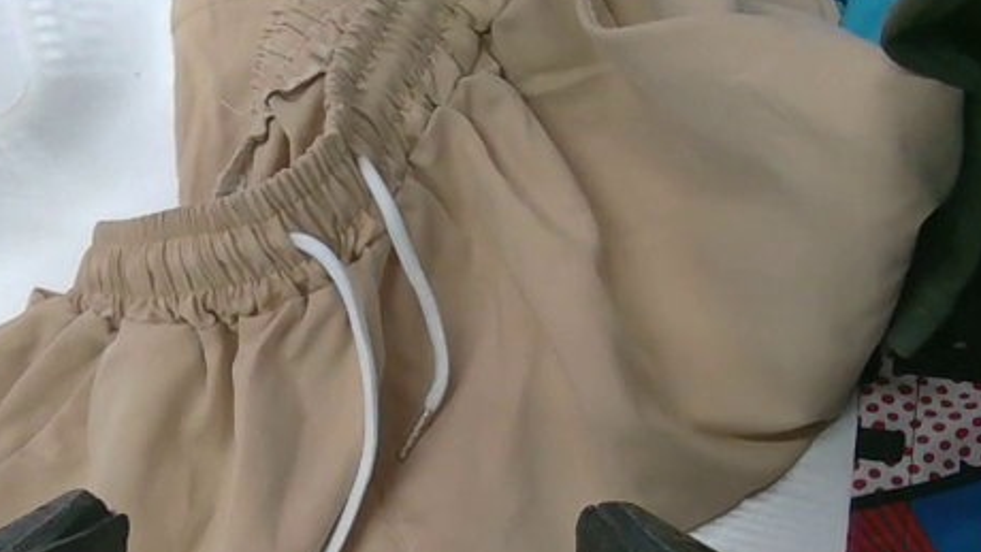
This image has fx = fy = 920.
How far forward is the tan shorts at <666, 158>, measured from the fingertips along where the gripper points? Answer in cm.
17.4 cm along the approach axis.
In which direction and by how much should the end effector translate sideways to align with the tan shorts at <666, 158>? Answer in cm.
It's 10.2 cm to the right.
